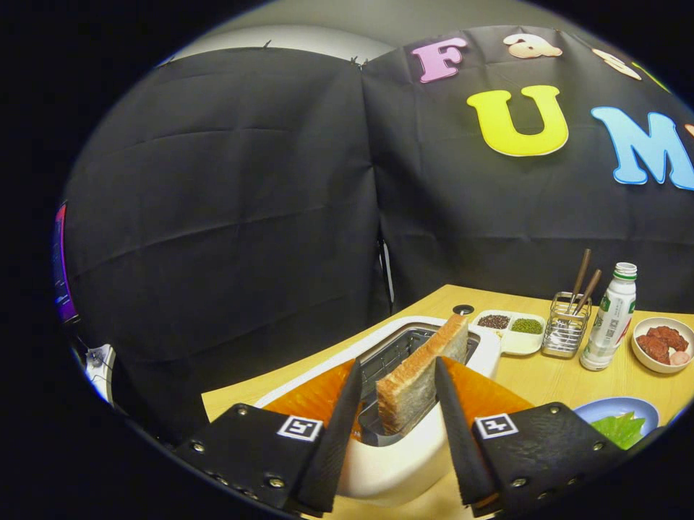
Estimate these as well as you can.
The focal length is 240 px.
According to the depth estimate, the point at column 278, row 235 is 78.1 cm from the camera.
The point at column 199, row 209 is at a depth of 61.6 cm.
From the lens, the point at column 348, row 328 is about 95.1 cm away.
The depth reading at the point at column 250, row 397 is 32.8 cm.
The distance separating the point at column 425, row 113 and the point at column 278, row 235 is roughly 76.2 cm.
